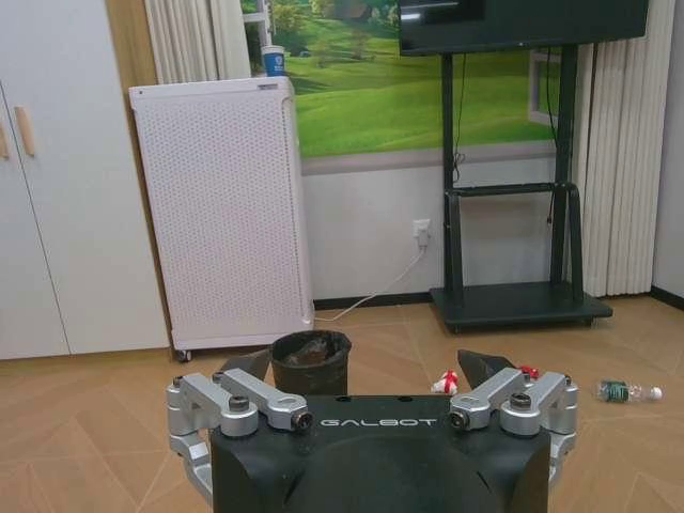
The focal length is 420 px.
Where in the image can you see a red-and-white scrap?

(446, 381)

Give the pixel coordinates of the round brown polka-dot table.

No round brown polka-dot table in view, so I can't say.

